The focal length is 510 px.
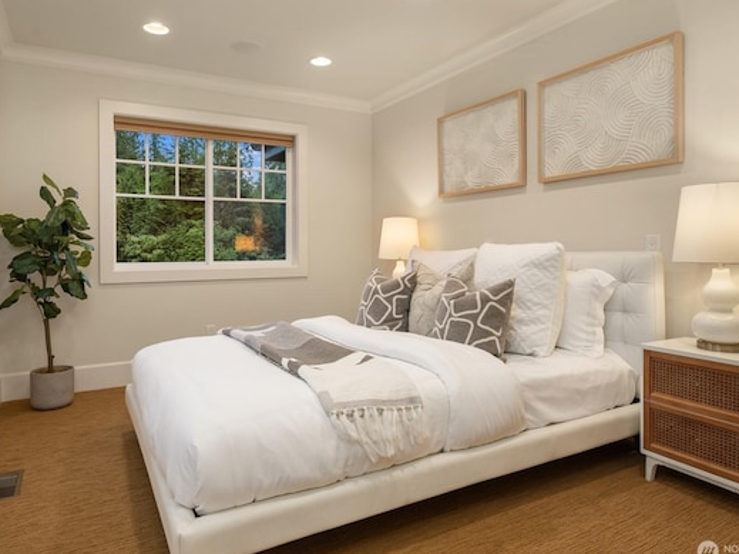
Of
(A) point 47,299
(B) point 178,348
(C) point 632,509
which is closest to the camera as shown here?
(C) point 632,509

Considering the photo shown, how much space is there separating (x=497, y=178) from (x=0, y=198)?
354 cm

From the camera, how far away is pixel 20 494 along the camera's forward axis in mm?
2201

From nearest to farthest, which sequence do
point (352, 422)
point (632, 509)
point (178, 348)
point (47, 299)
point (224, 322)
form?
1. point (352, 422)
2. point (632, 509)
3. point (178, 348)
4. point (47, 299)
5. point (224, 322)

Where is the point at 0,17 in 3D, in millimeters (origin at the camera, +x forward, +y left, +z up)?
(3037, 2295, 1612)

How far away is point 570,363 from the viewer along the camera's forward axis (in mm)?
2483

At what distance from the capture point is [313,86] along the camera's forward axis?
176 inches

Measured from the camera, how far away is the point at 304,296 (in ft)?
15.6

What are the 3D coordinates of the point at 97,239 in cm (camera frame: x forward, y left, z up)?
(382, 211, 29)

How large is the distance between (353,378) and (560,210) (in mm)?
2013

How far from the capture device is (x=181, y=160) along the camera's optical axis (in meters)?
4.31

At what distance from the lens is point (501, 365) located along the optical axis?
2215 millimetres

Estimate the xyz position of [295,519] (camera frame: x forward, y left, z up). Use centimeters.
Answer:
(163, 24, -78)

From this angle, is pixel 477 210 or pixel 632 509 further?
pixel 477 210

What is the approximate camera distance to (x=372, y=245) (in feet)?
16.8

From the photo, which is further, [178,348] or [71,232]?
[71,232]

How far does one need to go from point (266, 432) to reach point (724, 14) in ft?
9.11

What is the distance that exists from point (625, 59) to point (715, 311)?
1.46m

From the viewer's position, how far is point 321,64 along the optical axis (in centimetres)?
397

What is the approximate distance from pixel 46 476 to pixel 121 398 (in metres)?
1.28

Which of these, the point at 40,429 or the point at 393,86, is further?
the point at 393,86

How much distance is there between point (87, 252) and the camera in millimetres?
3520

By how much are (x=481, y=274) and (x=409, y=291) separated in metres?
0.44
